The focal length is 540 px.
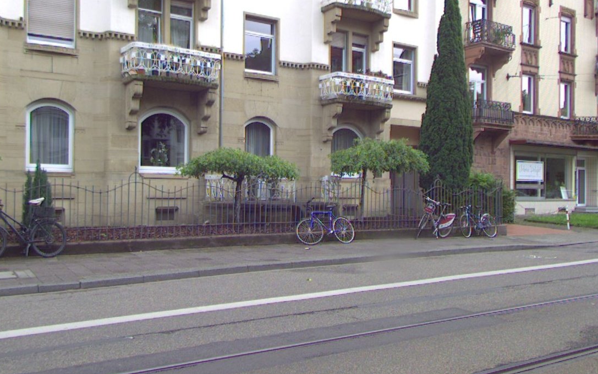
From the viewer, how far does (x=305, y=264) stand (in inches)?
415

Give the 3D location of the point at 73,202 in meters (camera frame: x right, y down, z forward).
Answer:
(-6.85, 0.45, 15.88)

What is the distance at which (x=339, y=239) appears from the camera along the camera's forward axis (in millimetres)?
13641

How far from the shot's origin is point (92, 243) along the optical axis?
10.4 metres

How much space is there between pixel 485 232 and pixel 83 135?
12650 mm

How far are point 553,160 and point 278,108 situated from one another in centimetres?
2246

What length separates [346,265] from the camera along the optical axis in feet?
33.9

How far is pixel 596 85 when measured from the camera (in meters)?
34.3

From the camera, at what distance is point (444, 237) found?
15.4 m

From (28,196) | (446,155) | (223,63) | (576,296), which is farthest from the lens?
(223,63)

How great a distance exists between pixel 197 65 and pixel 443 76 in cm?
796

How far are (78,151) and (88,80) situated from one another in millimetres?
2153

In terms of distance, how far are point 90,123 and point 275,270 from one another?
9.43 metres

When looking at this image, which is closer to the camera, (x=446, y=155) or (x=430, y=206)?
(x=430, y=206)

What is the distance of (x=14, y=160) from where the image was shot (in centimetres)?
1490

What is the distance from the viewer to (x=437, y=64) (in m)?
17.7

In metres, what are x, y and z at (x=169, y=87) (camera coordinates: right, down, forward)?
(-4.24, -3.10, 17.25)

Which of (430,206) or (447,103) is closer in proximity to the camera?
(430,206)

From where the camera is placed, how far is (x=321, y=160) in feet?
69.1

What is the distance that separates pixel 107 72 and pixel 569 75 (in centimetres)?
2646

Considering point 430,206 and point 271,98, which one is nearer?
point 430,206

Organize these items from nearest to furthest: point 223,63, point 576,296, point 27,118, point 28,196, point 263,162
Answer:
point 576,296 < point 28,196 < point 263,162 < point 27,118 < point 223,63

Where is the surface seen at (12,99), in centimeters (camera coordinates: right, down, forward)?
(-825, -242, 1482)
